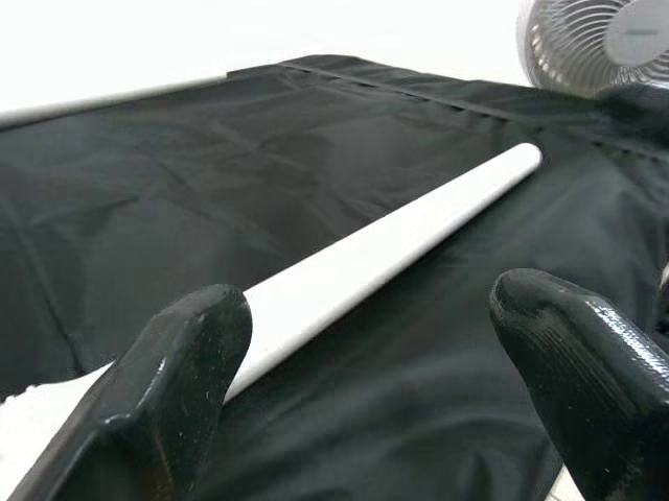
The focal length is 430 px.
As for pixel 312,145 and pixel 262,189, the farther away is pixel 312,145.
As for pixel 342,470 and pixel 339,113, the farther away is pixel 339,113.
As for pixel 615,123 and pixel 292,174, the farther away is pixel 615,123.
